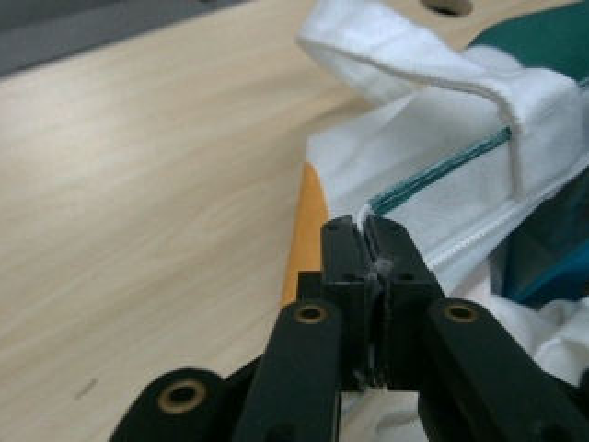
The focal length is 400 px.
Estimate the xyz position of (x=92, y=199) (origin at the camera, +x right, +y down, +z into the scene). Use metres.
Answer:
(-0.106, -0.011, 0.221)

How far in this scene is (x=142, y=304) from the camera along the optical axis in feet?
0.625

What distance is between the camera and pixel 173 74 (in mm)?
274

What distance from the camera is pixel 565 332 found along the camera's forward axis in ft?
0.517

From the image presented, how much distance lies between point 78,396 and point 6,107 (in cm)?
18.4

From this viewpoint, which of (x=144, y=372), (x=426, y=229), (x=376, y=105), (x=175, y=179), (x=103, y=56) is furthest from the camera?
(x=103, y=56)

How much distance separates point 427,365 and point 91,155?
0.226 m

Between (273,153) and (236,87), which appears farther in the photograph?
(236,87)

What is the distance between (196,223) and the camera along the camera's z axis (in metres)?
0.214

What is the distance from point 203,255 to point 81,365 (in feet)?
0.225

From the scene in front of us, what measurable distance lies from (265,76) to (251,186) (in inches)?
3.78

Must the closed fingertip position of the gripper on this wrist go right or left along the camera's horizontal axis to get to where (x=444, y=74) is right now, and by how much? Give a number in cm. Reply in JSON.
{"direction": "right", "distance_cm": 3.1}

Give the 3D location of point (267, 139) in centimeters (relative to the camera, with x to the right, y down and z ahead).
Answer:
(-1.6, -5.1, 24.9)

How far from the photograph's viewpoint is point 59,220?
214mm

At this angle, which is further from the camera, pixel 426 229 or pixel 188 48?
pixel 188 48

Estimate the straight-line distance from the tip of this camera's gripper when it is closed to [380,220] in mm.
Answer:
11

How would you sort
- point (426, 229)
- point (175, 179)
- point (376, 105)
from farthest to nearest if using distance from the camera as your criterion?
point (376, 105), point (175, 179), point (426, 229)

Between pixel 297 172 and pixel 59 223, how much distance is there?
12.7cm

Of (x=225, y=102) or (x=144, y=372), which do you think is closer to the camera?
(x=144, y=372)

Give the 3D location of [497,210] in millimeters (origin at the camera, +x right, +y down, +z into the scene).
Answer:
(74, -4, 139)

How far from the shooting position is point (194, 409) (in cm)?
5.7

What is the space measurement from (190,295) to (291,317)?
0.131 m

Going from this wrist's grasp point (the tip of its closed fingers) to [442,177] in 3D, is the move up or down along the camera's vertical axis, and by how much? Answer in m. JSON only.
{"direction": "up", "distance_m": 0.022}

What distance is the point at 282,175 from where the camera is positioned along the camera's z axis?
234mm

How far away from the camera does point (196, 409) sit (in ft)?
0.188

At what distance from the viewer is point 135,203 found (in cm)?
22.0

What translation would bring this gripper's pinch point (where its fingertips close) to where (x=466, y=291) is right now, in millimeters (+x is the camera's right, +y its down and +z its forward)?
(59, 25, 63)
